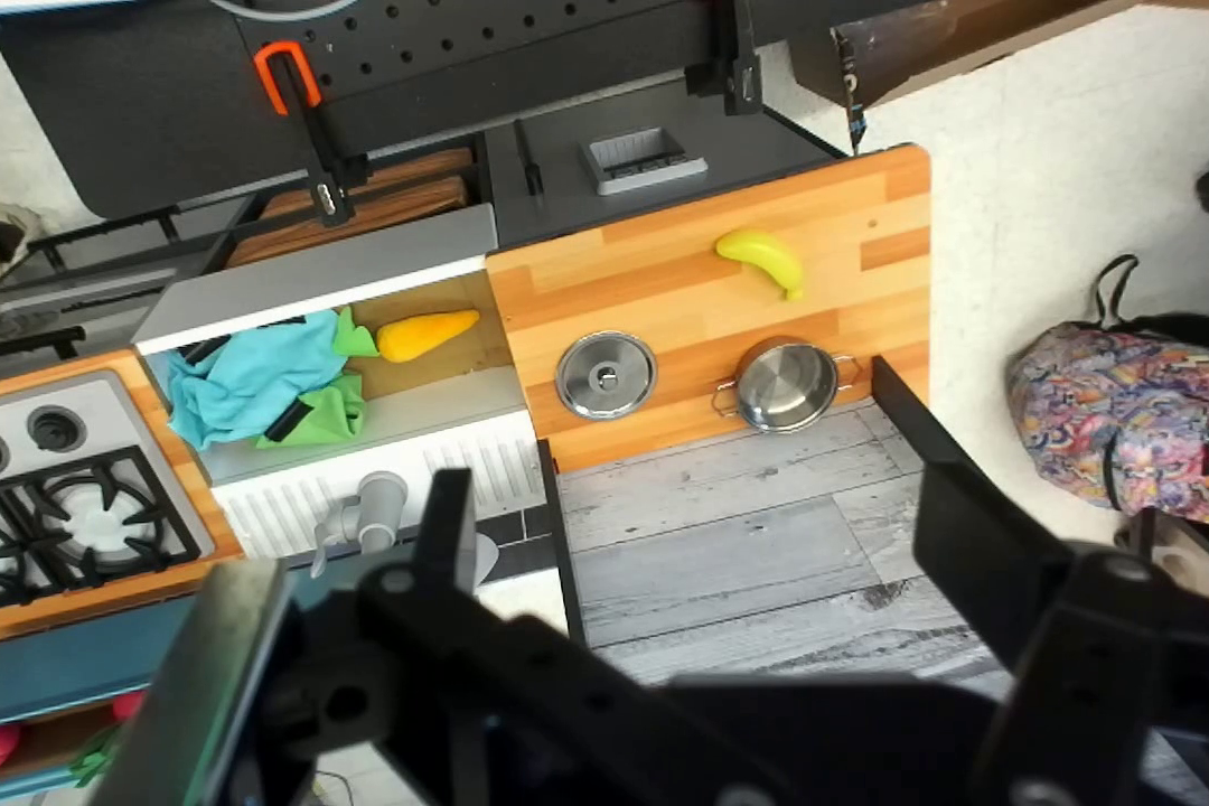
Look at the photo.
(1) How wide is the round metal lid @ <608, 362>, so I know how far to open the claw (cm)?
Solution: 9.7
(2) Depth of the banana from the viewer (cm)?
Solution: 73.0
